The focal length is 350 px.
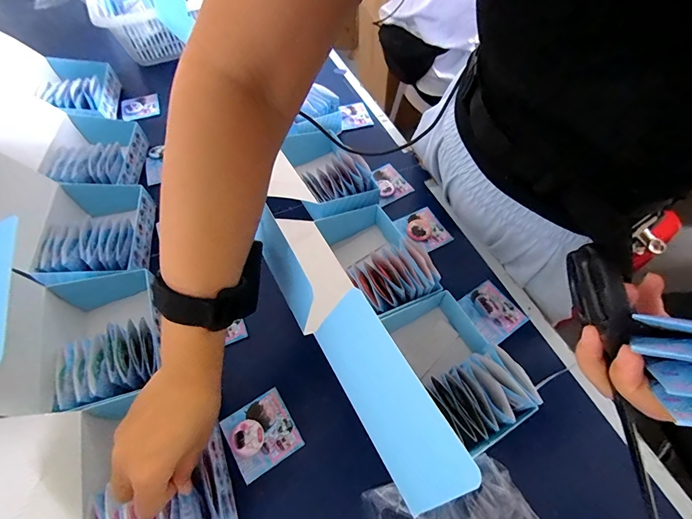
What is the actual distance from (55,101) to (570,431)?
0.88m

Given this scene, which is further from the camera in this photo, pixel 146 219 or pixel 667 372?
pixel 146 219

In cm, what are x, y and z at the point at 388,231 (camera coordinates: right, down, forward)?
(6.2, -4.1, 50.5)

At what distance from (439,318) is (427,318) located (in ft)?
0.05

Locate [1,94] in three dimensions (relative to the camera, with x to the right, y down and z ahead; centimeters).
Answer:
(-48.5, -23.3, 48.8)

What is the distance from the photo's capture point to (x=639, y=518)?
320mm

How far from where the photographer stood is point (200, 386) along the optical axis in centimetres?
26.1

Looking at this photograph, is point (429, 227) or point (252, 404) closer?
point (252, 404)

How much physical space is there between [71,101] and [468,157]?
25.54 inches

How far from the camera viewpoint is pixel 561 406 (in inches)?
15.21

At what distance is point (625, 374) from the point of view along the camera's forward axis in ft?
0.57

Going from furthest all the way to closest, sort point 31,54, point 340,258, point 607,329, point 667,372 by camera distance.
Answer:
1. point 31,54
2. point 340,258
3. point 607,329
4. point 667,372

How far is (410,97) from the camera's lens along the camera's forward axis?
4.268 feet

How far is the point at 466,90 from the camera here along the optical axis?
0.38m

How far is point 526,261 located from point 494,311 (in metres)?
0.07

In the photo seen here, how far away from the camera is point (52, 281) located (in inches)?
15.57

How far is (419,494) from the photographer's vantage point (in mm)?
222

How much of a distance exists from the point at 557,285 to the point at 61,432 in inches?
20.34

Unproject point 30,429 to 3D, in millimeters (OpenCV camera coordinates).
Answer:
(-260, 140, 285)

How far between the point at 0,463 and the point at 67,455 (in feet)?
0.14

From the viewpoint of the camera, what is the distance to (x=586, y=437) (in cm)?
36.5

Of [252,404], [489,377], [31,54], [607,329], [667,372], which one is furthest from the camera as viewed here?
[31,54]

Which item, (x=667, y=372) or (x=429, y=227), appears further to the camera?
(x=429, y=227)
